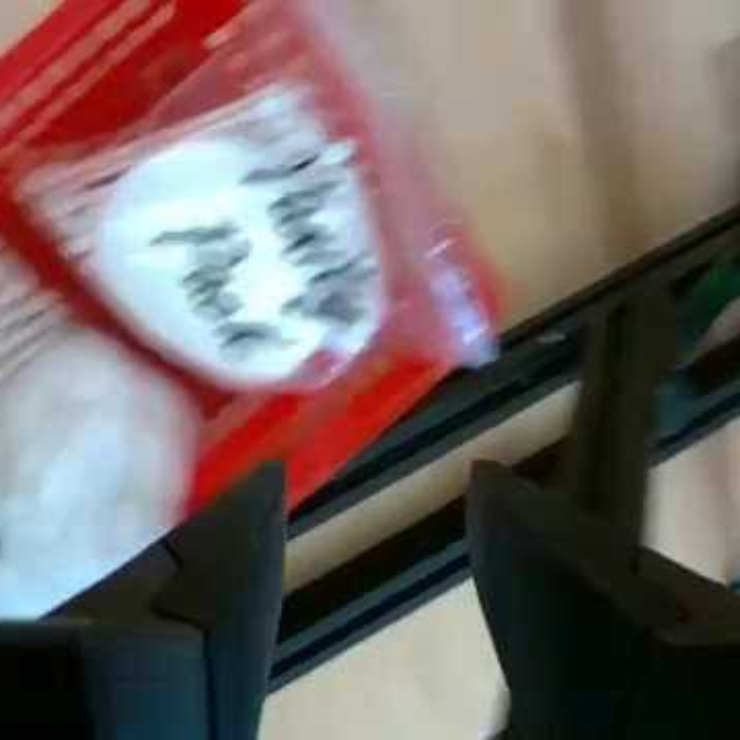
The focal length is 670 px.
fingertips to the white label at (243, 245) along approach axis (cm)	5.5
the white label at (243, 245) lateral side	left
